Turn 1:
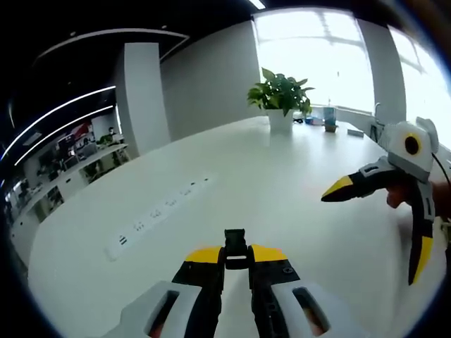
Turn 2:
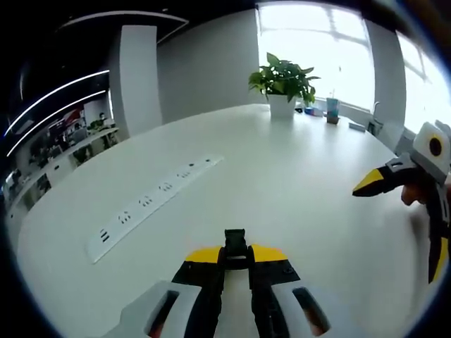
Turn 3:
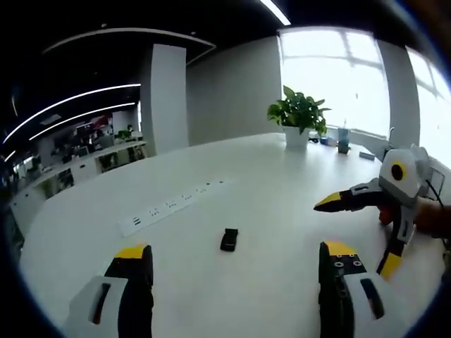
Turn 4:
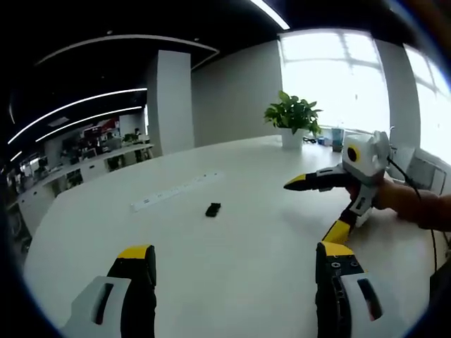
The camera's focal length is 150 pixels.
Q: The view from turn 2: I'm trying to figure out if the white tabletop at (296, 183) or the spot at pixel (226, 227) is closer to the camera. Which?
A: Pretty sure it's the spot at pixel (226, 227).
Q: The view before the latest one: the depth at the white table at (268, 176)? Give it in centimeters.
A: 41.9 centimetres, roughly.
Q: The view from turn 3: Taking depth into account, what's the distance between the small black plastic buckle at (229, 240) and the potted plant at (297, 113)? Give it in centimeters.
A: Around 72.6 centimetres.
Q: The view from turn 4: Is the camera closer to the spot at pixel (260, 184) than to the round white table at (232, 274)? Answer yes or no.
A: no
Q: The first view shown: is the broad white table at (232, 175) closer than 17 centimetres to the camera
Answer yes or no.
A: no
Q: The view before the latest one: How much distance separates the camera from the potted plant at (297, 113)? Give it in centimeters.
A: The potted plant at (297, 113) sits about 67.5 centimetres away.
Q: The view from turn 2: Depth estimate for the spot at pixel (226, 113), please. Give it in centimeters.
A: 84.2 centimetres, roughly.
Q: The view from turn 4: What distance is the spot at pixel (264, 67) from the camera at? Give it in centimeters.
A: 211.2 centimetres.
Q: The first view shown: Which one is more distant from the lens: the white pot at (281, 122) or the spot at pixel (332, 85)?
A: The more distant is the spot at pixel (332, 85).
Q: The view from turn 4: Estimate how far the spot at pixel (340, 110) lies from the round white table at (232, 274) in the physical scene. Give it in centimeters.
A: It's about 241.5 centimetres.
